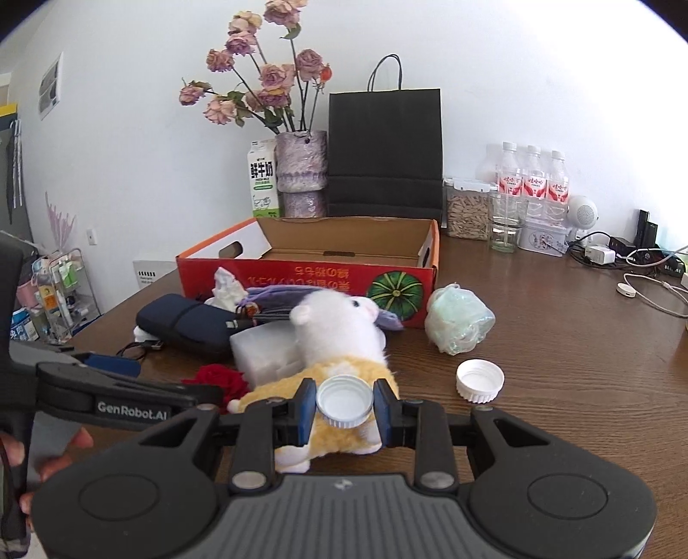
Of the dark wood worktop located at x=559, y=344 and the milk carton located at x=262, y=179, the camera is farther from the milk carton.
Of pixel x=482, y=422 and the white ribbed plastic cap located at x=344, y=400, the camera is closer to pixel x=482, y=422.
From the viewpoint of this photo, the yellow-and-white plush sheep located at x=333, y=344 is 0.208 m away.
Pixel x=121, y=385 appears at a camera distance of 0.130 m.
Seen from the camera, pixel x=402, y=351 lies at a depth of 0.312 m.
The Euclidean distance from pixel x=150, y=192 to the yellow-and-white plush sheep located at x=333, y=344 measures 1.191 m.
